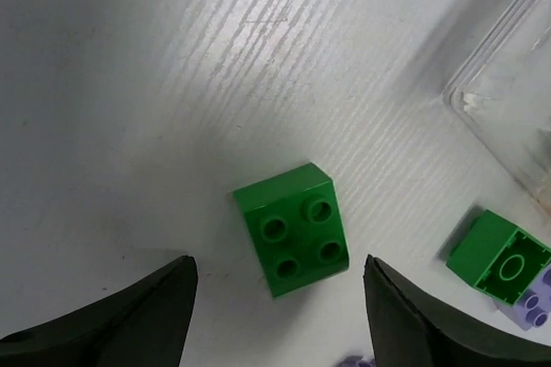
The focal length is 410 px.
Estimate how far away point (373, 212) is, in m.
0.167
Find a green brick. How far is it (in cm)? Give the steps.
Position in the image: (289, 209)
Edge pixels: (278, 175), (318, 281)
Size in pixels = √((318 − 278)² + (281 − 175)²) = 113 px
Actual size ≈ 4.0 cm
Depth = focal length × actual size ÷ size in pixels = 410 × 4.0 ÷ 113 = 14.5 cm
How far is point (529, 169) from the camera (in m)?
0.157
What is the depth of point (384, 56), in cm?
14.0
